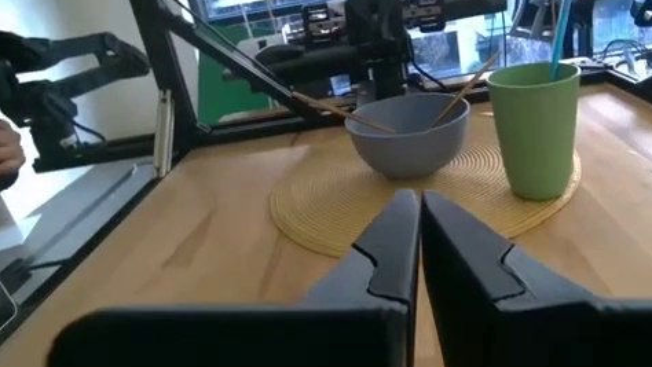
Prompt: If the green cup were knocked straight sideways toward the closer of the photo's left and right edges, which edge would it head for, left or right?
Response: right

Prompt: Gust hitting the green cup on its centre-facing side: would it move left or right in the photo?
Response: right

